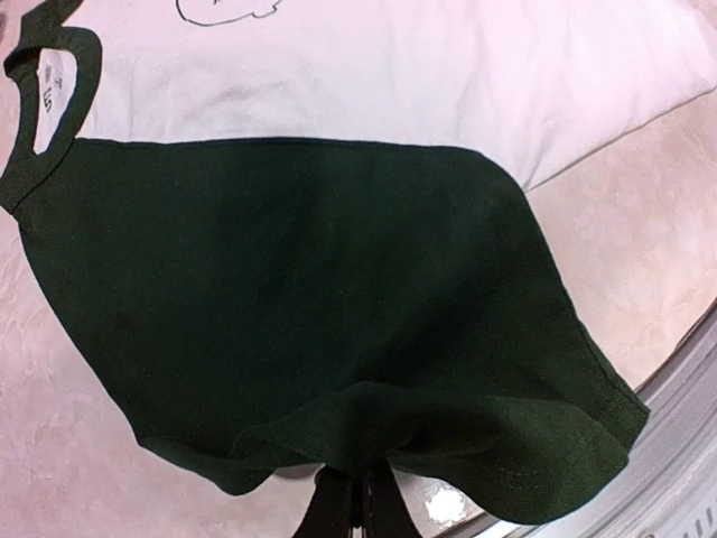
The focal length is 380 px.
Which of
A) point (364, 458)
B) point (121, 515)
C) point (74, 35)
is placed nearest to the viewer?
point (364, 458)

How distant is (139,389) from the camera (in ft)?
0.523

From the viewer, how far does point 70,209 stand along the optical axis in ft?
0.597

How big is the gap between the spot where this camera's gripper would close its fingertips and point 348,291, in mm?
84

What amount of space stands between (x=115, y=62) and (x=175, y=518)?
29.1 cm

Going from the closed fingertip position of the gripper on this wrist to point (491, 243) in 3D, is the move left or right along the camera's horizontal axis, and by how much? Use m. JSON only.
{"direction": "right", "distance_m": 0.060}

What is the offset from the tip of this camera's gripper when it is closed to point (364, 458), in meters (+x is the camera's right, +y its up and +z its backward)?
(0.002, 0.005, 0.008)

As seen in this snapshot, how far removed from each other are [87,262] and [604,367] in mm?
272

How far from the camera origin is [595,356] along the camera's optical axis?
0.153 meters

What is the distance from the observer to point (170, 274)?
0.564ft

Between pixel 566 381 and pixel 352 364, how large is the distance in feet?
0.321

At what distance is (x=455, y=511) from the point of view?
14.4cm

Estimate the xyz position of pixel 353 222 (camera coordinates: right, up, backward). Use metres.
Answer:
(-0.001, 0.019, -0.175)

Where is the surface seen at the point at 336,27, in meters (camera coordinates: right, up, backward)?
(-0.012, 0.147, -0.207)

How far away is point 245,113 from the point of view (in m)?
0.192

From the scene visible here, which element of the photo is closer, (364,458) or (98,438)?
(364,458)

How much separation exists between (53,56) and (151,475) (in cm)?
32.7

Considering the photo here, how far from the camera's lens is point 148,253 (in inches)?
6.87

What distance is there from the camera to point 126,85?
0.666 ft

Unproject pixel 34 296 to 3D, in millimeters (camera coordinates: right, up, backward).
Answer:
(-196, -20, -174)

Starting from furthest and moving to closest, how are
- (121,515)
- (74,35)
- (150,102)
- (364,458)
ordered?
1. (74,35)
2. (150,102)
3. (121,515)
4. (364,458)

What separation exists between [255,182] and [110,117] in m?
0.122

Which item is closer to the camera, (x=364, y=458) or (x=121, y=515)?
(x=364, y=458)

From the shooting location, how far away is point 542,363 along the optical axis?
0.153 m

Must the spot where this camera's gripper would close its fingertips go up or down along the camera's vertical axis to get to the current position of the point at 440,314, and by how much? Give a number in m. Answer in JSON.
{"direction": "up", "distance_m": 0.031}

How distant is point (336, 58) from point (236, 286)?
0.140 metres

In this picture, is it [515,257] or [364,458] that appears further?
[515,257]
